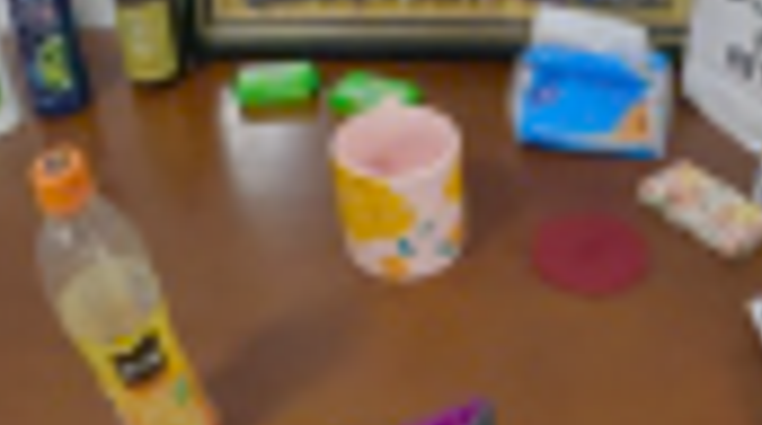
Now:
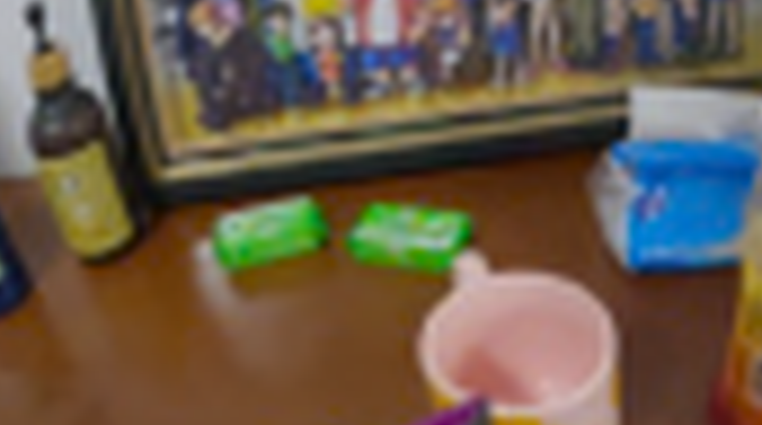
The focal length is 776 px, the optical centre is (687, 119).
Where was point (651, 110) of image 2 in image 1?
[551, 24]
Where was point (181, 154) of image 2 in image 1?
[224, 19]
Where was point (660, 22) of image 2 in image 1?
out of view
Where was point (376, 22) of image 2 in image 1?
out of view
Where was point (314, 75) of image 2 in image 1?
out of view
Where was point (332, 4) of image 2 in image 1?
out of view
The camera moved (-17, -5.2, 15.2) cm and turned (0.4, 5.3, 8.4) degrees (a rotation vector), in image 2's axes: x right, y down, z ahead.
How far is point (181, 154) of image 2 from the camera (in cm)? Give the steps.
Same point in image 1: (224, 19)
Lens distortion: too large to triangulate
Estimated depth: about 54.0 cm
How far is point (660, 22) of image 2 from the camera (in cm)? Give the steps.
Same point in image 1: out of view, so can't triangulate
Estimated depth: about 66.1 cm
